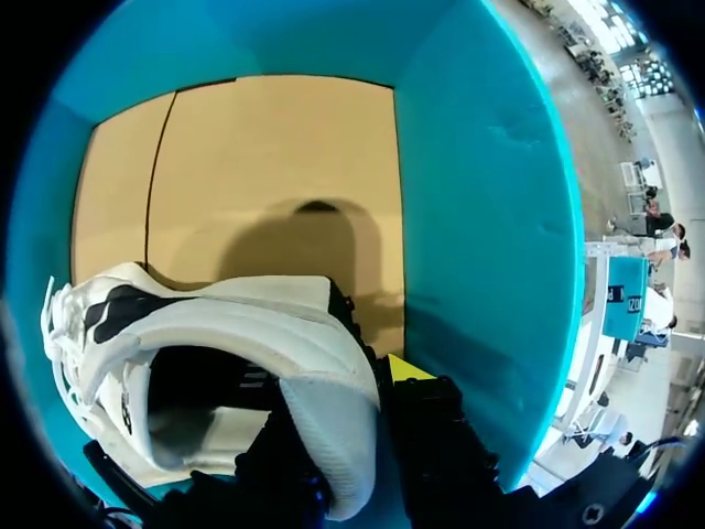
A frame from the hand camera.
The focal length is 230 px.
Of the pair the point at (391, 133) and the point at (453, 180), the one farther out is the point at (391, 133).
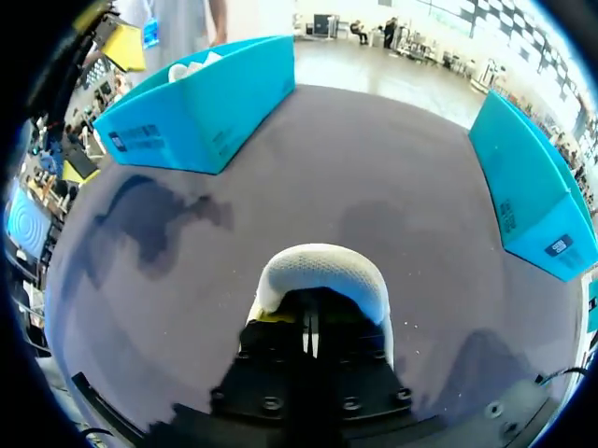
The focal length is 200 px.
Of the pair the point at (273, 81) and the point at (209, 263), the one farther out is the point at (273, 81).
